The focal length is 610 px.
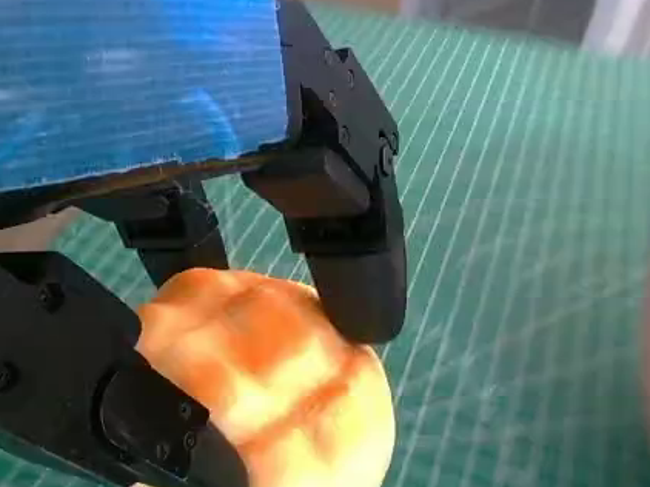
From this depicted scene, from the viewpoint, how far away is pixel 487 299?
0.808ft

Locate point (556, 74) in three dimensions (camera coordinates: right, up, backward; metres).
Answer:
(0.142, 0.104, -0.380)

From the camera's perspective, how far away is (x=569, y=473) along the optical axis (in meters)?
0.194

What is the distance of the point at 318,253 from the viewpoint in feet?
0.406

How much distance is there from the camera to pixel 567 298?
249mm

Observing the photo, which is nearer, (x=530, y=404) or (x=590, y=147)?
(x=530, y=404)

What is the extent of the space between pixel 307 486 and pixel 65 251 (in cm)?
17.6

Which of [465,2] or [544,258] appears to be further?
[465,2]

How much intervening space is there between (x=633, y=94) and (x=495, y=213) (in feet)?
0.492

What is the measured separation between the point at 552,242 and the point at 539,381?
76 mm

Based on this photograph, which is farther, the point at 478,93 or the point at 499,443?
the point at 478,93

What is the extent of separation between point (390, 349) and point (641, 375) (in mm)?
90

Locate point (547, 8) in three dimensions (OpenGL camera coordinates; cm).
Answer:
(54.3, 57.5, -151.0)

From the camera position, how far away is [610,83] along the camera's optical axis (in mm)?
374

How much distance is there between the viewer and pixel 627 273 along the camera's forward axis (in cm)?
25.9

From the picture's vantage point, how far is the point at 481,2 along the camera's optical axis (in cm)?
162.5

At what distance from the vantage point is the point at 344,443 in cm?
13.3

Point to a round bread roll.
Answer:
(279, 418)
